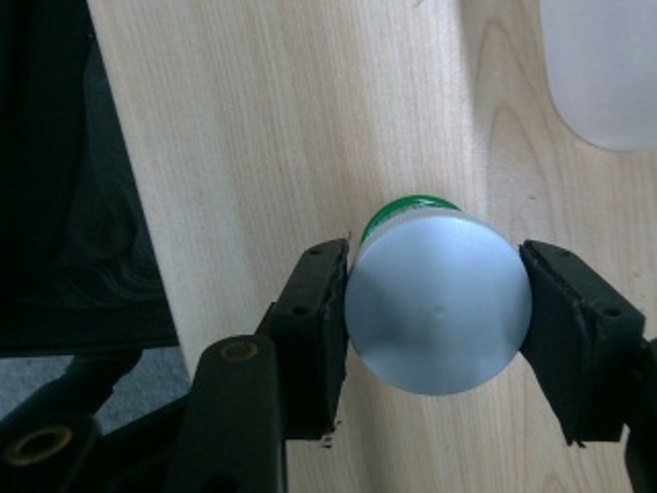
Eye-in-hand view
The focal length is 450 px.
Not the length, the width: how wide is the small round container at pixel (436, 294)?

3.8 cm

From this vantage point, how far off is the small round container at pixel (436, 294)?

8.9 cm

